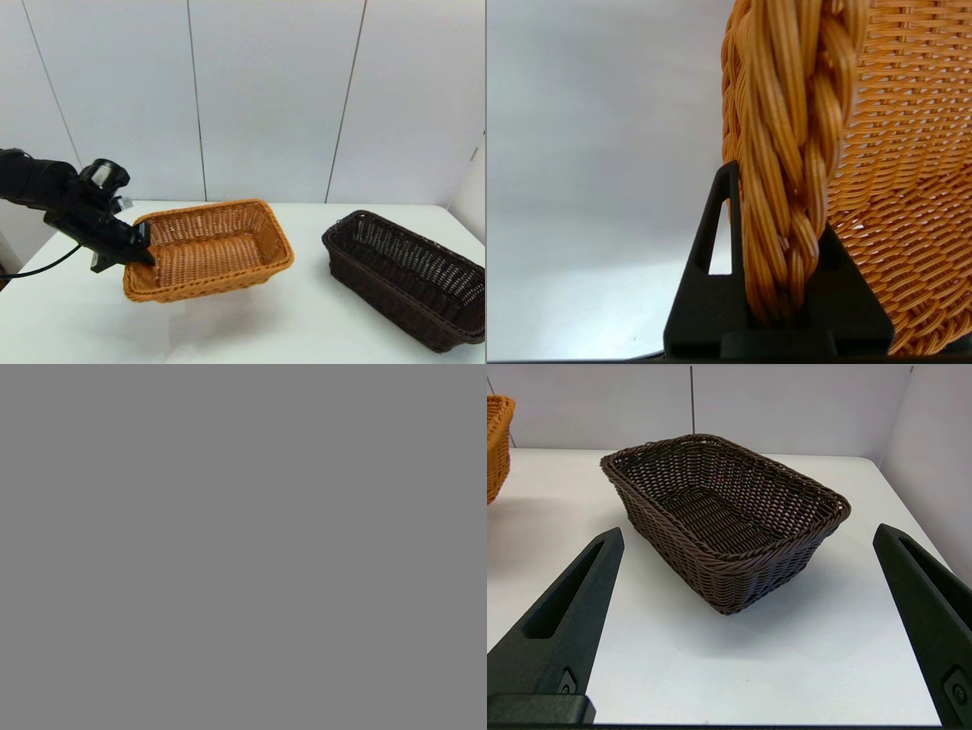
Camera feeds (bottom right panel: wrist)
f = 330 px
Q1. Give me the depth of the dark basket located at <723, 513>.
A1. It's about 45.7 centimetres away.

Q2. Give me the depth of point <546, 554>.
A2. It's about 39.0 centimetres away.

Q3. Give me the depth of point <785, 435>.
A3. It's about 62.8 centimetres away.

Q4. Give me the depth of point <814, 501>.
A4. It's about 36.0 centimetres away.

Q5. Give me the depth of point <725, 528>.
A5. It's about 42.8 centimetres away.

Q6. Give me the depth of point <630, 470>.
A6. It's about 42.1 centimetres away.

